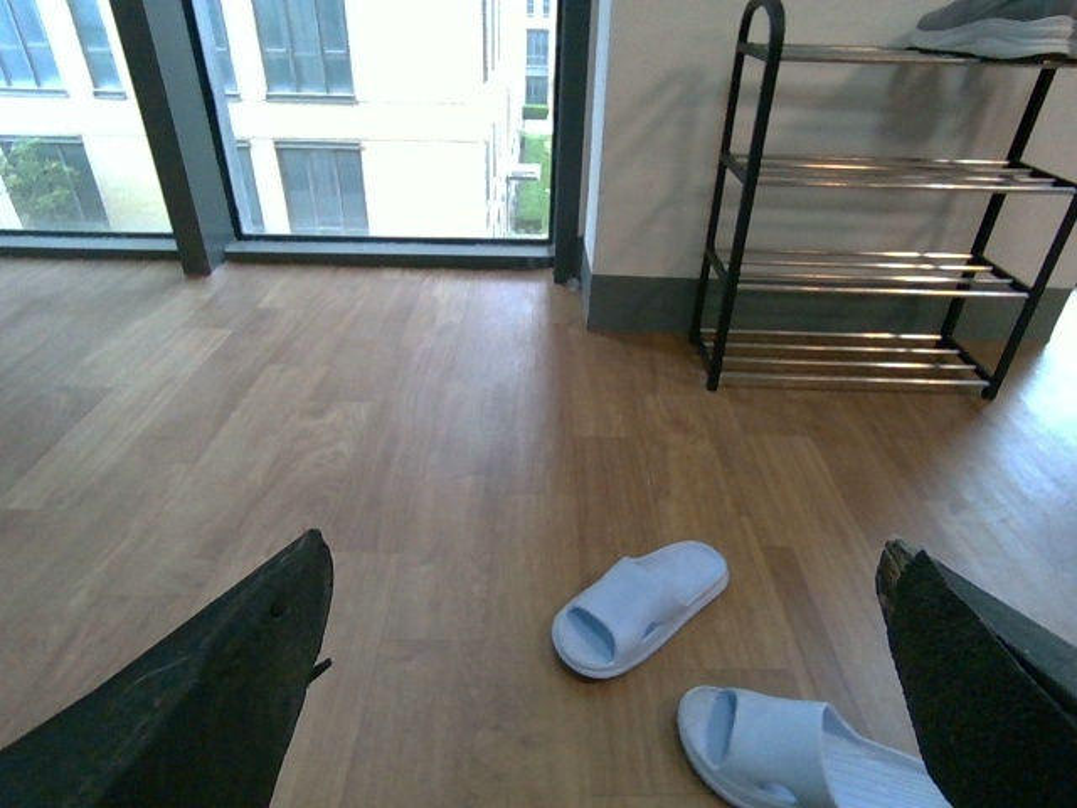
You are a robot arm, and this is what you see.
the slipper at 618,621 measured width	8.7 centimeters
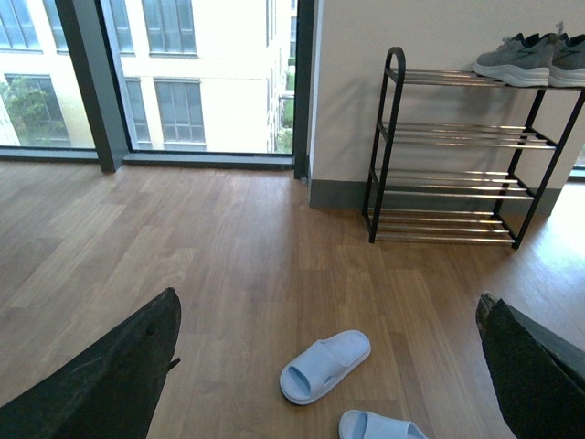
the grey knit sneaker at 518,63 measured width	11.0 centimeters
